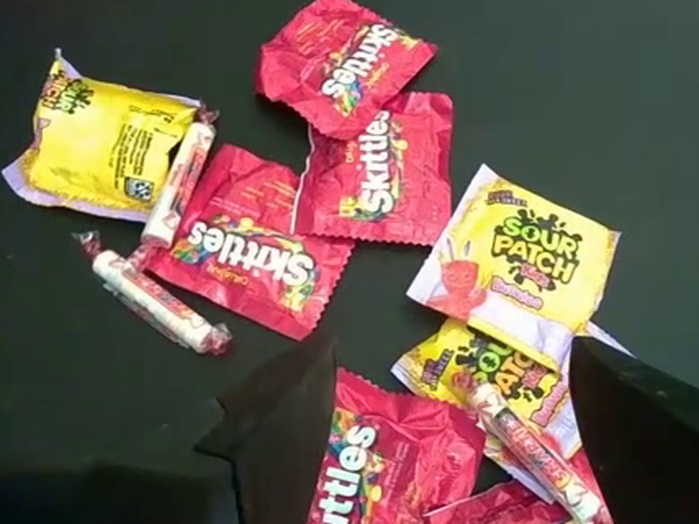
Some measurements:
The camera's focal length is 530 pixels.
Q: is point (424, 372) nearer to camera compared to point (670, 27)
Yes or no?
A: yes
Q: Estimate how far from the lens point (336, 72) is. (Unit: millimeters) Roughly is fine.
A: 265 mm
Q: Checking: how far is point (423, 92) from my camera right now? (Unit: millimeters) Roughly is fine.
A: 270 mm
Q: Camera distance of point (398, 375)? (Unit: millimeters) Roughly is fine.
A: 223 mm
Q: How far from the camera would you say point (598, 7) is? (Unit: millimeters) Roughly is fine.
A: 281 mm
